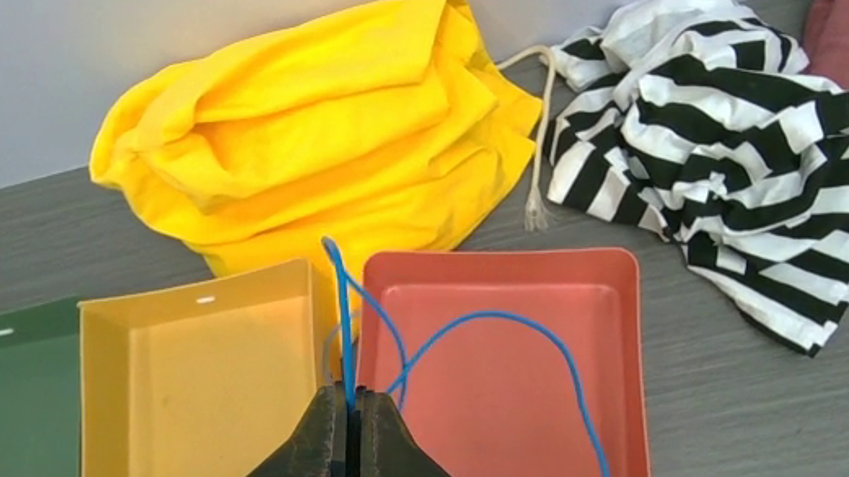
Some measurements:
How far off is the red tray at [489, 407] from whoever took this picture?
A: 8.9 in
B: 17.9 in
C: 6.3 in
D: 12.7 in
B
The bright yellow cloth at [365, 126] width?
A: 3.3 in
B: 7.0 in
B
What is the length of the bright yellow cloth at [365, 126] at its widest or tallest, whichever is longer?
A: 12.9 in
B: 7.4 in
A
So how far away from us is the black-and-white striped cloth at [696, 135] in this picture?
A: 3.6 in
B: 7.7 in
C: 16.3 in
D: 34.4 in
C
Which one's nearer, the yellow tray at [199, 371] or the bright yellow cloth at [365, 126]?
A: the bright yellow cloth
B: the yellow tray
A
